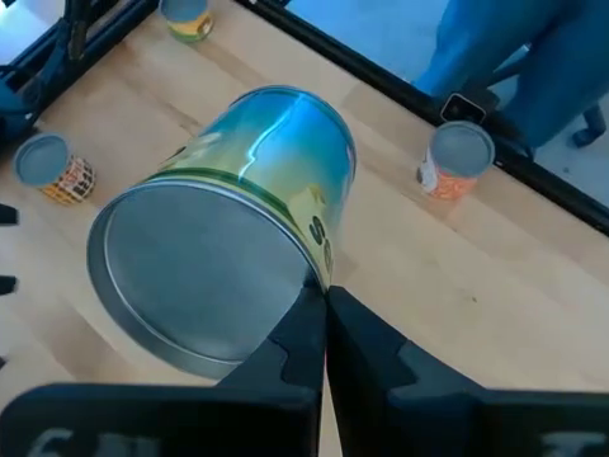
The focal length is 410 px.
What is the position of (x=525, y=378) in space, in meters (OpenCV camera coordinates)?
(0.213, 0.145, 0.403)

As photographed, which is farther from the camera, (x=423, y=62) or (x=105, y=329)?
(x=423, y=62)

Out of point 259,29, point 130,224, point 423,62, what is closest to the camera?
point 130,224

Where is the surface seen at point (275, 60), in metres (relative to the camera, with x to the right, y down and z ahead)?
(-0.038, -0.218, 0.533)

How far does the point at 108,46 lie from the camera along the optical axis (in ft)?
1.780

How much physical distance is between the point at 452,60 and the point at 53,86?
35.66 inches

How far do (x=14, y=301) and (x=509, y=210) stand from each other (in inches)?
21.92

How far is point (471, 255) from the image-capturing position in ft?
1.452

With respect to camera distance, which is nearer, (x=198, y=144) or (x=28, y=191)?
(x=198, y=144)

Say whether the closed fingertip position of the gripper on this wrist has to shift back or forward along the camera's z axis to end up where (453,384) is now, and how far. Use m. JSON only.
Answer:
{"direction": "back", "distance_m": 0.050}

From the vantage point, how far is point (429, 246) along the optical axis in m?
0.447

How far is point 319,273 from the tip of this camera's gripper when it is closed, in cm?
1.2

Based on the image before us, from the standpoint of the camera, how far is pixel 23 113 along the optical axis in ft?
1.588

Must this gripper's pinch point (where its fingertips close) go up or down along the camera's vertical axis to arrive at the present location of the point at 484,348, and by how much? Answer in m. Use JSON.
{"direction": "down", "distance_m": 0.098}

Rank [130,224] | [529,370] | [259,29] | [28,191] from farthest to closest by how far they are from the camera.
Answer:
[259,29]
[28,191]
[529,370]
[130,224]

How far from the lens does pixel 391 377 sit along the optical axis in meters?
0.062

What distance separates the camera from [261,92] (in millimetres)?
164

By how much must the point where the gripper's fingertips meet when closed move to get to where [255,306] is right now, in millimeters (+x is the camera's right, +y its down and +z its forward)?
(-19, 3, 11)

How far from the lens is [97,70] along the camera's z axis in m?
0.537

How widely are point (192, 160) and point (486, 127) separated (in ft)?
1.386

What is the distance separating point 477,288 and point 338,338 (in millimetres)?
388

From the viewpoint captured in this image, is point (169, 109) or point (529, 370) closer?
point (529, 370)

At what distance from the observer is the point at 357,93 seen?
1.680 feet

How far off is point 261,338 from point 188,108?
0.451 m

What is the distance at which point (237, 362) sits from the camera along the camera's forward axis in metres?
0.126

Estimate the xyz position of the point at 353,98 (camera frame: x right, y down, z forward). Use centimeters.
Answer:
(5.9, -16.0, 51.0)

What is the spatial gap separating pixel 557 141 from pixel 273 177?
1.496 meters
